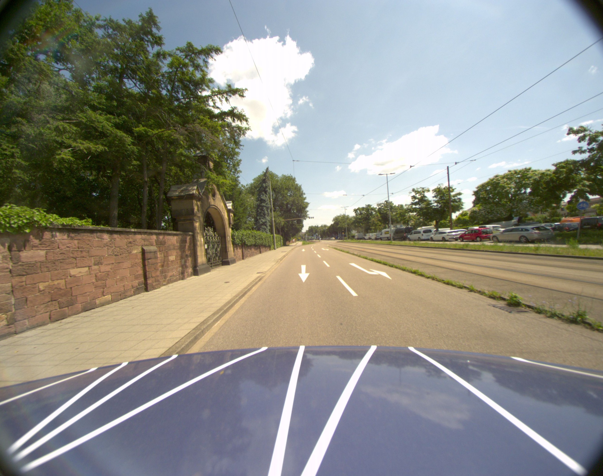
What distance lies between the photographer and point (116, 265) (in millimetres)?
5600

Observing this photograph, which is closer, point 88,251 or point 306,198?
point 88,251

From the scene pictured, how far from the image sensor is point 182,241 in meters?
8.72

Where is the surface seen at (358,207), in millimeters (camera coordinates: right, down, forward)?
(20231, -12030, 76672)

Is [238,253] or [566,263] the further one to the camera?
[238,253]

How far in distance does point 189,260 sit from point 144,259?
2.68 metres

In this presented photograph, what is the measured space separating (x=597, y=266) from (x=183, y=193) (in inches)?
630

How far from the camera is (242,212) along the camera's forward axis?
15992 millimetres

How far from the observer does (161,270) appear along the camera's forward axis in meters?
7.35

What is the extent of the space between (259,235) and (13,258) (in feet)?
58.4

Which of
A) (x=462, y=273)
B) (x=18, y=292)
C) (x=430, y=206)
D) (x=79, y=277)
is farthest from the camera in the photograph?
(x=430, y=206)

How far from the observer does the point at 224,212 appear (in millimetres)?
13474

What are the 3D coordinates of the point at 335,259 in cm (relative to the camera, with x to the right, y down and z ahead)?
(235, 139, 1525)

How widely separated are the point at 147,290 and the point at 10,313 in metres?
2.94

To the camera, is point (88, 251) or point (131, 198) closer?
point (88, 251)

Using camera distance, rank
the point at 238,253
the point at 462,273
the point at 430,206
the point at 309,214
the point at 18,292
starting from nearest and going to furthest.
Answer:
1. the point at 18,292
2. the point at 462,273
3. the point at 238,253
4. the point at 430,206
5. the point at 309,214

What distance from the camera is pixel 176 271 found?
8198 mm

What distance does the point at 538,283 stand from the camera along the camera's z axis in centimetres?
601

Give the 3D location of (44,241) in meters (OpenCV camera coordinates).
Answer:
(-5.02, 0.01, 4.11)

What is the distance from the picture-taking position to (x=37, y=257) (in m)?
3.98

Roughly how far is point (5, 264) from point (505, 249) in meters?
18.8

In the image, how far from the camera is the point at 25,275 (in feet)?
12.4

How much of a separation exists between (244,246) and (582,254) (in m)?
18.5
